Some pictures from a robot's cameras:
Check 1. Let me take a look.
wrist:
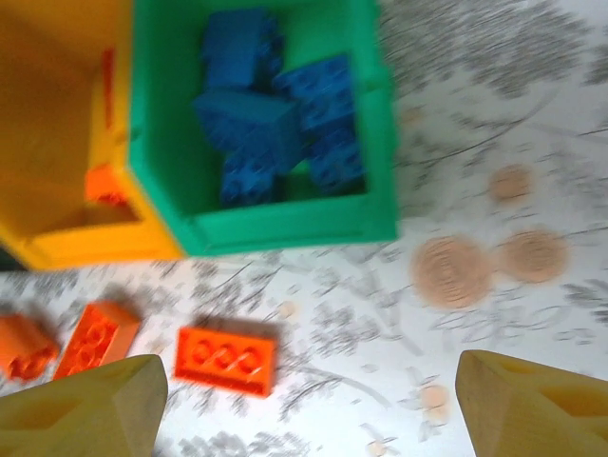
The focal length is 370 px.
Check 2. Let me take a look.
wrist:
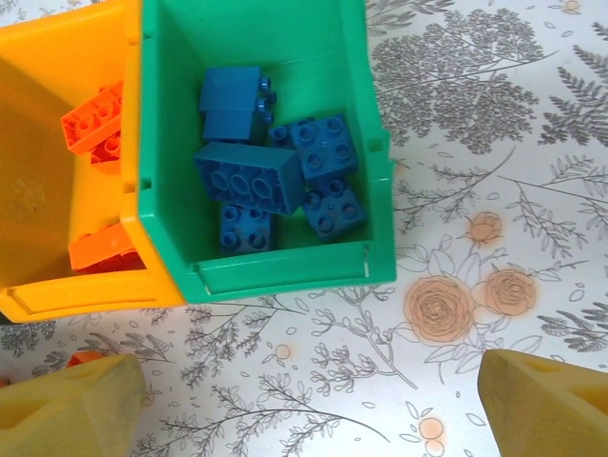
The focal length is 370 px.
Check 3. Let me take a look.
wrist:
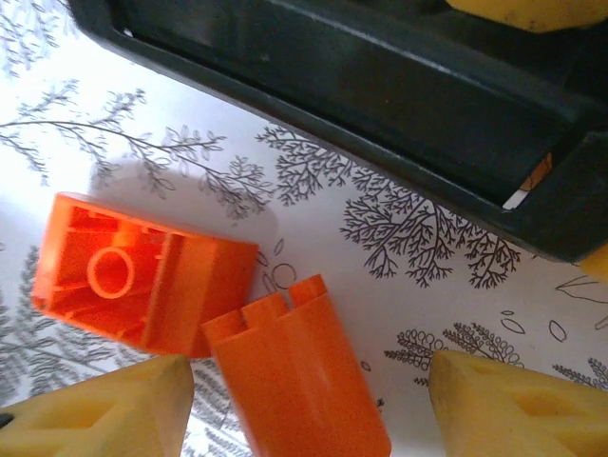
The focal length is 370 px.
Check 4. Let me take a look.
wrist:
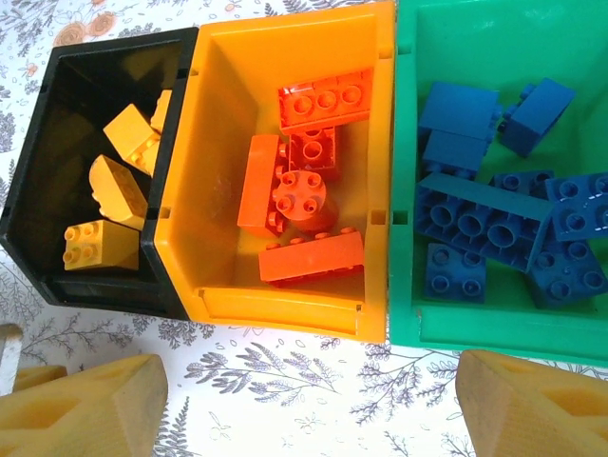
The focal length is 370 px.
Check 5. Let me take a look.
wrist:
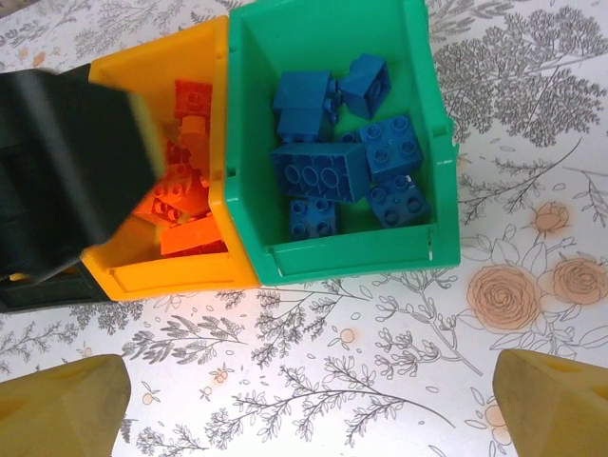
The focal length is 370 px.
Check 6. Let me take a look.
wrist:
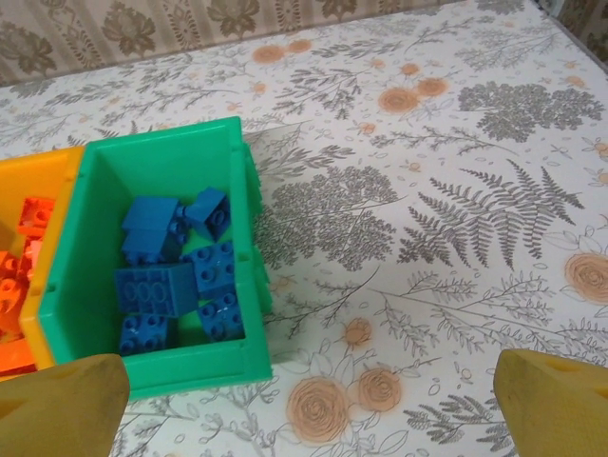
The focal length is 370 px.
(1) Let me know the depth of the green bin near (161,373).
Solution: approximately 21.7 centimeters
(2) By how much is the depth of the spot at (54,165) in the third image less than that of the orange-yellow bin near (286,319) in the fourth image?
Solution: 8.5 centimeters
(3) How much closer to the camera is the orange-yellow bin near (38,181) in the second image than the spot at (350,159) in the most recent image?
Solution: 9.5 centimeters
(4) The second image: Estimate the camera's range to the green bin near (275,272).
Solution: approximately 20.0 centimeters
